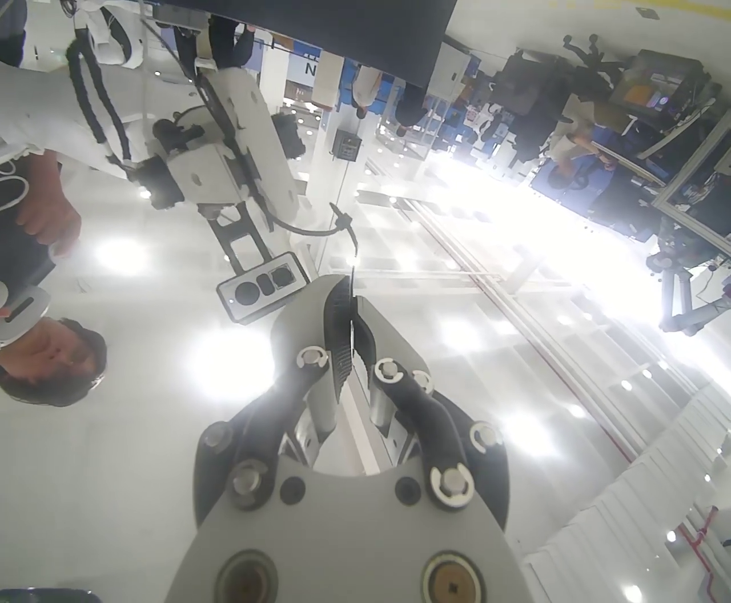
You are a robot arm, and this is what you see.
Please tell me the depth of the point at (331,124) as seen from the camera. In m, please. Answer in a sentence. The depth of the point at (331,124) is 6.150 meters.
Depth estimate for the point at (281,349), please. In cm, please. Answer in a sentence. From where the picture was taken, the point at (281,349) is about 9.4 centimeters away.
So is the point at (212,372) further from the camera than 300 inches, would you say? nope
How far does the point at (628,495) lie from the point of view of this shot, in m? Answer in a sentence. The estimated depth of the point at (628,495) from the camera is 2.905 meters.
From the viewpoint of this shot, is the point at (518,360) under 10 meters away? yep
